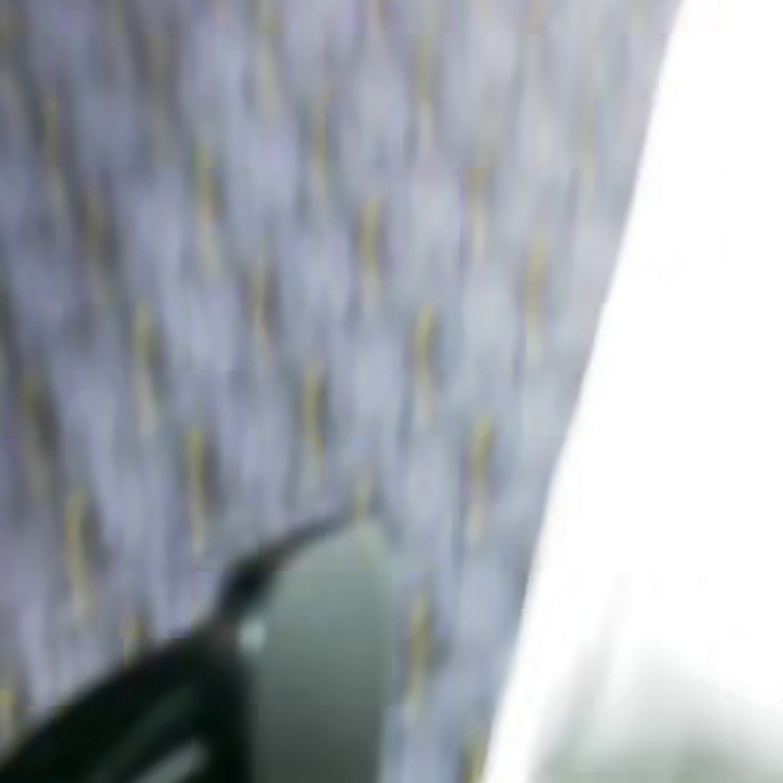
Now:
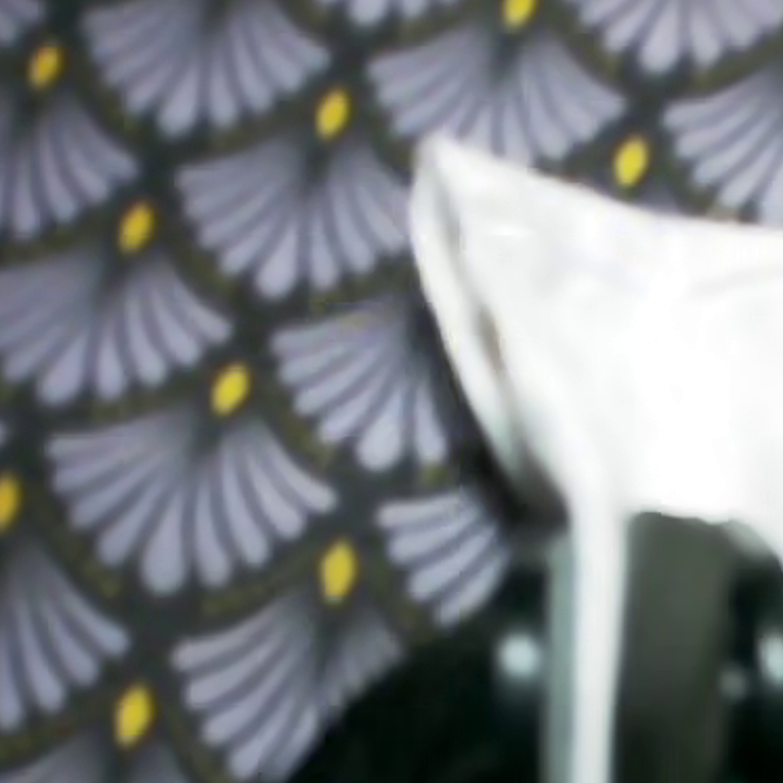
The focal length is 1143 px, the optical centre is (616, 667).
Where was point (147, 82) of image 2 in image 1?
out of view
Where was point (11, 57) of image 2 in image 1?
out of view
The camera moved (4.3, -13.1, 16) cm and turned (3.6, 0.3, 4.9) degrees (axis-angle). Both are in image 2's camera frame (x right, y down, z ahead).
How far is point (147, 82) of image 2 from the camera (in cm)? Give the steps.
Match in image 1: out of view, so can't triangulate
Estimated depth ≈ 14.6 cm
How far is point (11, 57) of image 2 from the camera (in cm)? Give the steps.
Match in image 1: out of view, so can't triangulate
Estimated depth ≈ 14.7 cm
